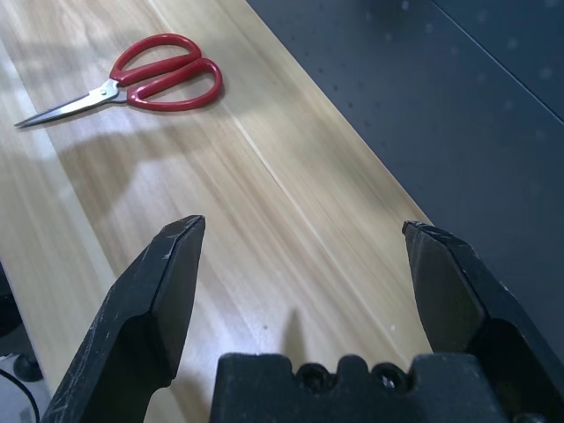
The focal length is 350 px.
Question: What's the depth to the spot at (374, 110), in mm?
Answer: approx. 299 mm

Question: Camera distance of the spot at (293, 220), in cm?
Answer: approx. 26.8 cm

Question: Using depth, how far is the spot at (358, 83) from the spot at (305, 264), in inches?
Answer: approx. 6.5 in

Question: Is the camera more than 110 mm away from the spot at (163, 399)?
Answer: yes

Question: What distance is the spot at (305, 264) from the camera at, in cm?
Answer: approx. 25.3 cm

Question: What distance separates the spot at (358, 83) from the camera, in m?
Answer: approx. 0.301 m

